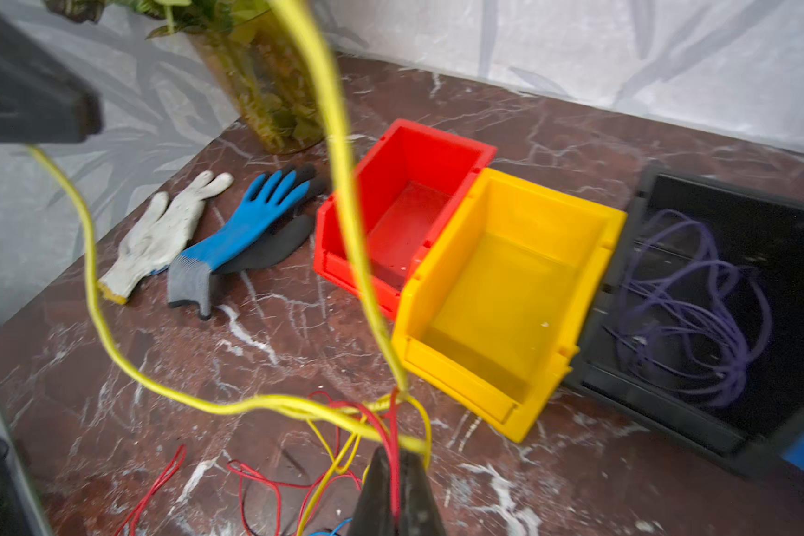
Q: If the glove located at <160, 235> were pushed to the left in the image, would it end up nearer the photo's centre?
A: No
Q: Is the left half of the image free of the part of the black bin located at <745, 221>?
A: Yes
